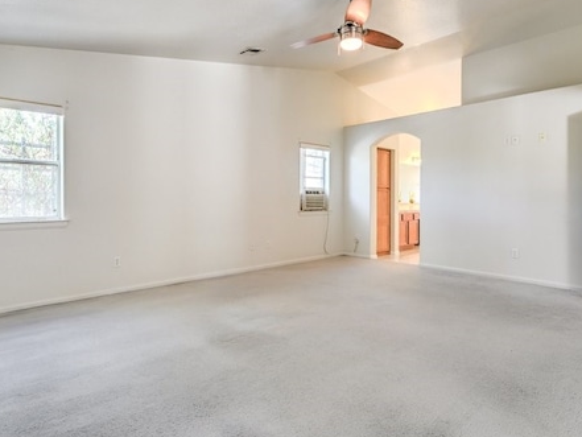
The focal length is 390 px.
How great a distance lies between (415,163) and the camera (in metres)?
8.80

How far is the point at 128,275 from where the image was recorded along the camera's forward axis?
4.78 metres

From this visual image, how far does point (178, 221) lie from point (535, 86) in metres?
5.24

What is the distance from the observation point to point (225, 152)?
5555 millimetres

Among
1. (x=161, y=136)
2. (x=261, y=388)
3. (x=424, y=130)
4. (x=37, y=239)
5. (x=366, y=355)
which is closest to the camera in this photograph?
(x=261, y=388)

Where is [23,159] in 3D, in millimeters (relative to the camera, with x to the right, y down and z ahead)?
(-2720, -613, 4010)

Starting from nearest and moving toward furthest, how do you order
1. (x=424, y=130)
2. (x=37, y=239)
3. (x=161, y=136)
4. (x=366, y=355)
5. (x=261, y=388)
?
(x=261, y=388)
(x=366, y=355)
(x=37, y=239)
(x=161, y=136)
(x=424, y=130)

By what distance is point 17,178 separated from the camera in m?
4.02

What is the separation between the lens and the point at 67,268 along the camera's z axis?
4336mm

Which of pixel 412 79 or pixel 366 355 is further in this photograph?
pixel 412 79

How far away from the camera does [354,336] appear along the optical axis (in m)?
3.20

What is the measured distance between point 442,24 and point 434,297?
3221 millimetres

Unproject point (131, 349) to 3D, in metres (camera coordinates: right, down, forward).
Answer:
(-1.19, 0.97, 3.00)

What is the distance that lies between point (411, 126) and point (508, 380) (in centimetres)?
472

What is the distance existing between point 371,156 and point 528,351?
4.66 metres

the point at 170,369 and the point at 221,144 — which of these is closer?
the point at 170,369

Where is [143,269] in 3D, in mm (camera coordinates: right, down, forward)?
(-1818, 624, 4896)

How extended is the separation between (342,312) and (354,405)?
1.71 m

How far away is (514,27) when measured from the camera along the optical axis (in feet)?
15.8

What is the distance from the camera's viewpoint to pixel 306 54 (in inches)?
218

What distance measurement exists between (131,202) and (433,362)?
373 centimetres

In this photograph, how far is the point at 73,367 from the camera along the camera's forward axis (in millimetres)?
2702

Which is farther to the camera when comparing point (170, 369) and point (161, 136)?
point (161, 136)
